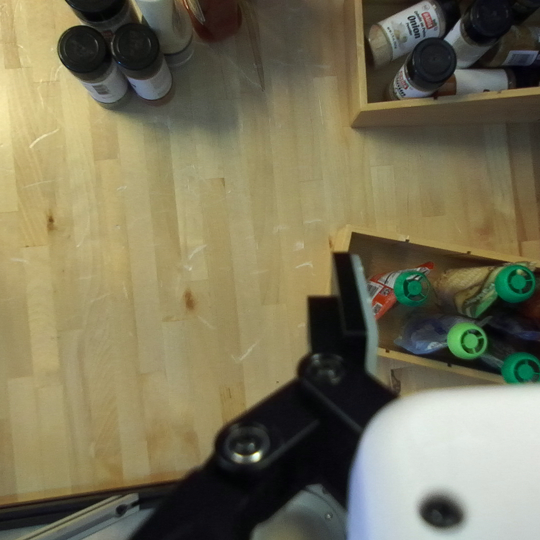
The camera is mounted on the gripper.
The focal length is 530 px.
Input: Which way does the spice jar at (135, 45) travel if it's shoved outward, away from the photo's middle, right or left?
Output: left
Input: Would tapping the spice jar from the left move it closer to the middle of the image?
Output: yes
